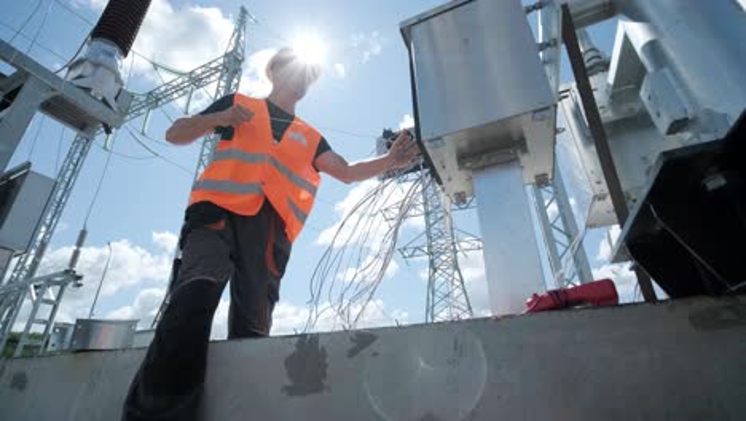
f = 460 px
What's the depth of point (496, 24) in this frame in centimeters? Around 208 cm
Please report the distance between the lens and the orange safety vest. I need it in centimeters. Around 207 cm
What's the depth to point (675, 329) in centimeters? Around 118 cm
Check which of point (705, 165) and the red bag is farther from the camera. The red bag
How far does the red bag at pixel (576, 297) sit from the orange safety vest at pixel (263, 169) in centimeters? Around 138 cm
the depth at point (434, 61) in centimeters? Around 214 cm
